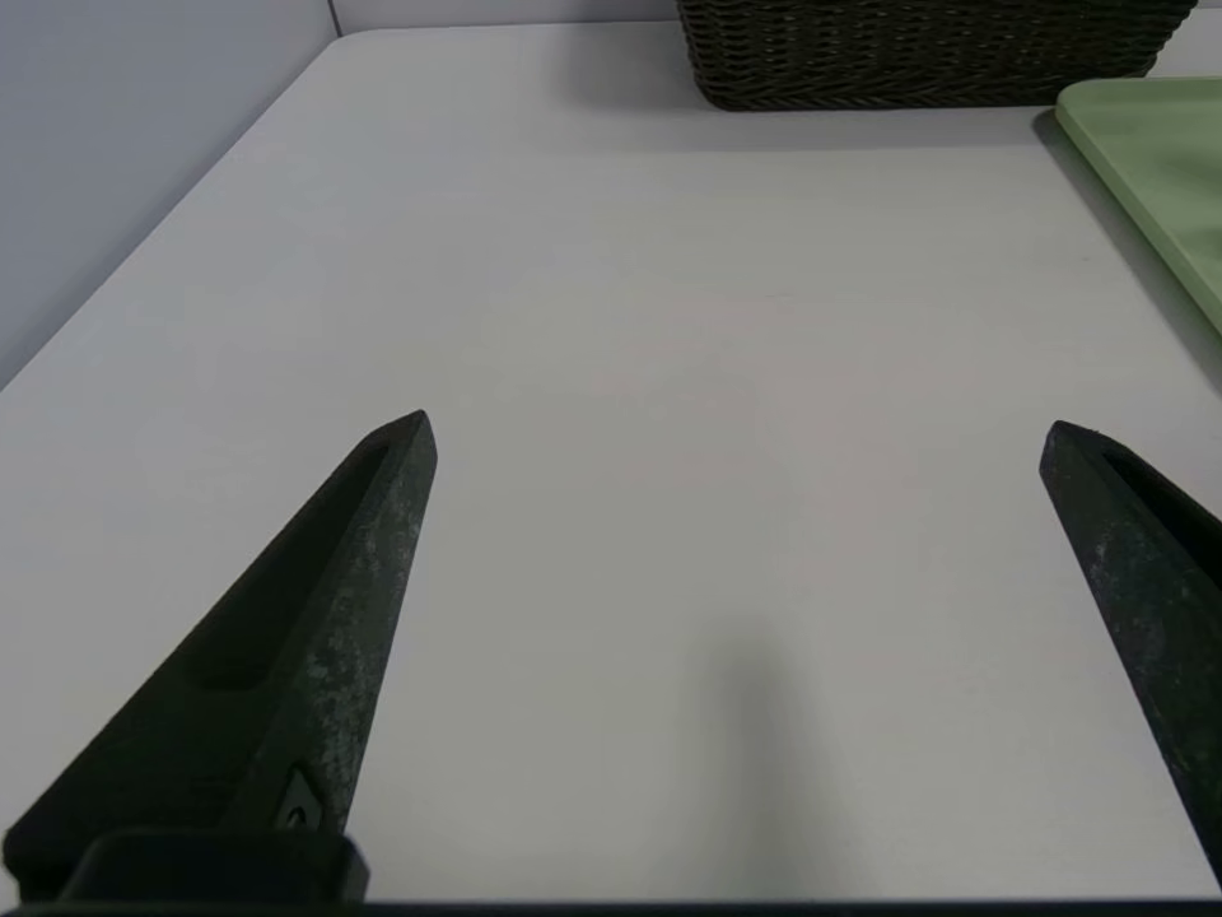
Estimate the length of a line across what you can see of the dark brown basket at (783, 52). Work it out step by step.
Physical size: about 23.4 cm
Edge pixels: (690, 54), (1156, 54)
Size in the image = 1156 - 690 = 466 px
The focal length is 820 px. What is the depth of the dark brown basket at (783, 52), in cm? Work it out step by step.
Distance from the camera = focal length * physical size / size in the image = 820 * 23.4 / 466 = 41.2 cm
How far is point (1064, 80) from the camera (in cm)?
42.0
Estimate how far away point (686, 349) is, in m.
0.289
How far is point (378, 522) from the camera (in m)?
0.099
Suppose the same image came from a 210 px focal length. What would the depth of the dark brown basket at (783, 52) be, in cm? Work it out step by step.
Distance from the camera = focal length * physical size / size in the image = 210 * 23.4 / 466 = 10.5 cm
